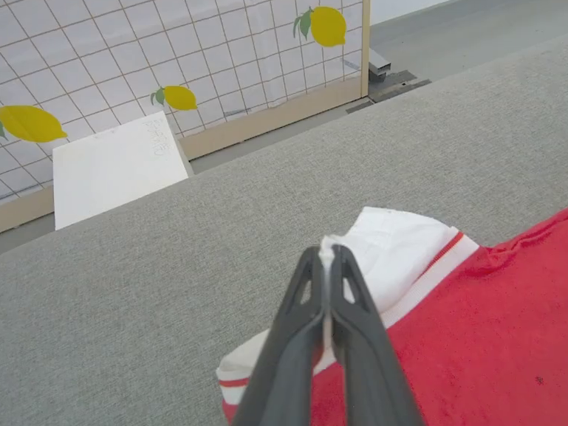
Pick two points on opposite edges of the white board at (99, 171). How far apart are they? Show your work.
Actual span ~ 22.7 cm
Endpoints: (54, 189), (179, 142)
Apparent span = sqrt((179 - 54)**2 + (189 - 142)**2) = 134 px
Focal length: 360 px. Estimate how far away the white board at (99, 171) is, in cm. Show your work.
Distance = focal length * actual span / apparent span = 360 * 22.7 / 134 = 61.0 cm
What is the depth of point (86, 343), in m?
0.209
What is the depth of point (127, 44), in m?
0.598
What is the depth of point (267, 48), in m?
0.712
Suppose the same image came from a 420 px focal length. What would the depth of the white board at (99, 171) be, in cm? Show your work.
Distance = focal length * actual span / apparent span = 420 * 22.7 / 134 = 71.1 cm
